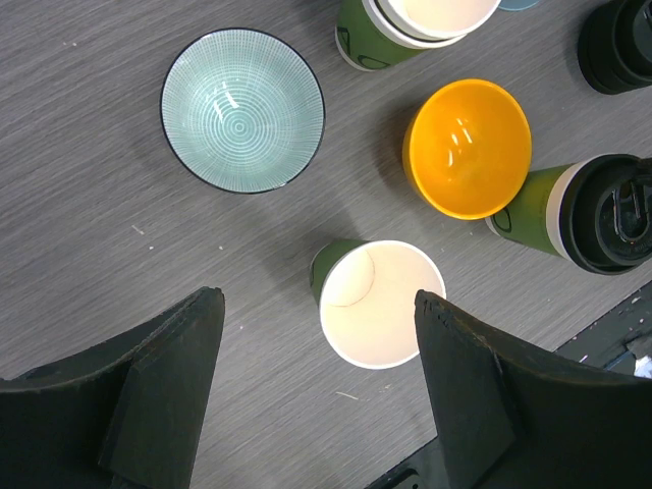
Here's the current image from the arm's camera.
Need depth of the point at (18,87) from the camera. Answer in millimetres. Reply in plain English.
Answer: The camera is 292 mm from the point at (18,87).
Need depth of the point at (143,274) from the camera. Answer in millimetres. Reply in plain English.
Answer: The camera is 329 mm from the point at (143,274).
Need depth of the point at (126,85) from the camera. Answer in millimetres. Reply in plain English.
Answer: The camera is 308 mm from the point at (126,85).
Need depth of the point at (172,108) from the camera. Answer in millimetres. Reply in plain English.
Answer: The camera is 273 mm from the point at (172,108).
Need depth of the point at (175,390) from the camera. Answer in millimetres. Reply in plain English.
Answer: The camera is 101 mm from the point at (175,390).
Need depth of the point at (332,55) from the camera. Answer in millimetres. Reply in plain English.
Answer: The camera is 342 mm from the point at (332,55).
